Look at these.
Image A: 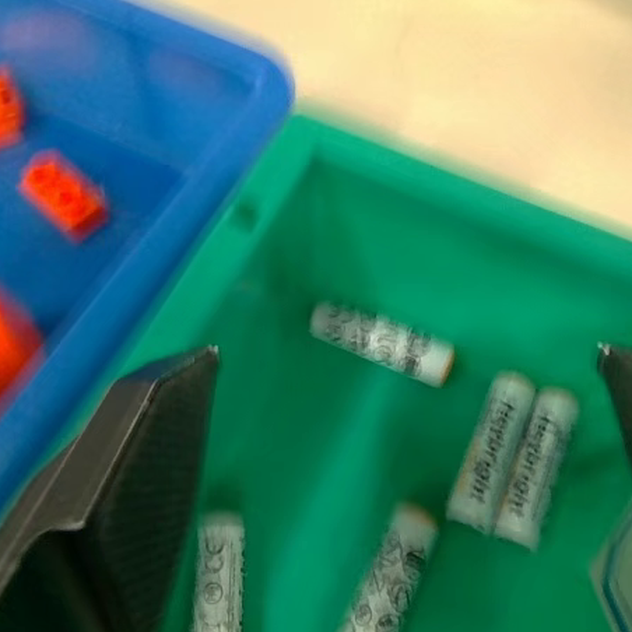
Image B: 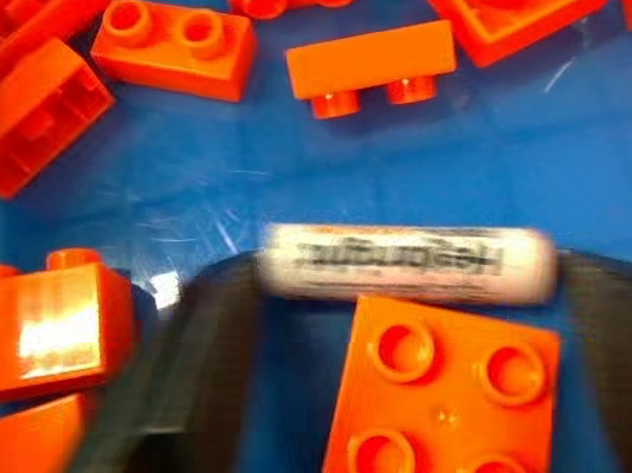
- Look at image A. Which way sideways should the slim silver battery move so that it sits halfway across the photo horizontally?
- left
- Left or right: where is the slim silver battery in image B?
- right
